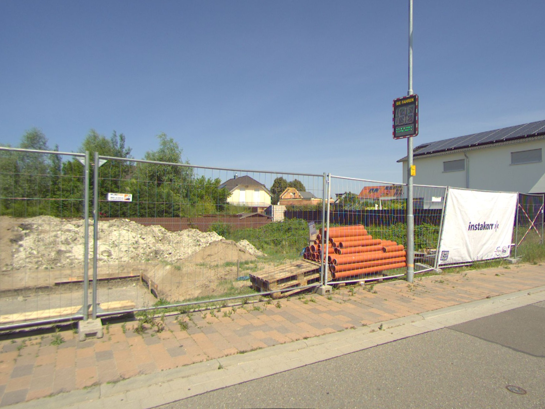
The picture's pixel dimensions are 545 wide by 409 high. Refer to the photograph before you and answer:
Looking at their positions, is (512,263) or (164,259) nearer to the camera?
(512,263)

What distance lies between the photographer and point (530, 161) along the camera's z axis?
19401mm

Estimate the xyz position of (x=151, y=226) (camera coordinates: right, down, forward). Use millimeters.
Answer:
(-9115, 1628, 25521)

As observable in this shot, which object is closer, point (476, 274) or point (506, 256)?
point (476, 274)

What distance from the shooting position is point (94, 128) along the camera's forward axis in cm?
3714

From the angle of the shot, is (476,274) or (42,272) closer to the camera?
(476,274)

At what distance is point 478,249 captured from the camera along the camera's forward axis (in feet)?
28.2

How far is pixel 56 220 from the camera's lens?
23.0m

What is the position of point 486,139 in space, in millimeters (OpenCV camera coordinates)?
(14298, -4150, 22100)

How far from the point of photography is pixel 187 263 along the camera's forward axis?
18076mm

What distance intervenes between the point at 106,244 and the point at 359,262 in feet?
65.2

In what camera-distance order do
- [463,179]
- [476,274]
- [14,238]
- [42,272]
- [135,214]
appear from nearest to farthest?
[476,274] → [42,272] → [14,238] → [463,179] → [135,214]

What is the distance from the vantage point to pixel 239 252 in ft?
66.4

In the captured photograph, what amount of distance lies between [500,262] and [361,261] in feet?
17.6

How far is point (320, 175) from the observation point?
18.2 feet

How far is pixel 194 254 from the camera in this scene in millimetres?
19956

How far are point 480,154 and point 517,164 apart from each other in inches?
92.9

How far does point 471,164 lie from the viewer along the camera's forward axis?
22.4 m

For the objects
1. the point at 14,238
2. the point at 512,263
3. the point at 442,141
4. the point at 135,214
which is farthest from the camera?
the point at 135,214

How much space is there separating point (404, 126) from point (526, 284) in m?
3.86

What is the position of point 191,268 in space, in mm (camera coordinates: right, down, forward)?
(-4105, 3101, 17141)

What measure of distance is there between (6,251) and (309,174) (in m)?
20.9

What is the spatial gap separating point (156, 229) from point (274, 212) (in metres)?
15.8
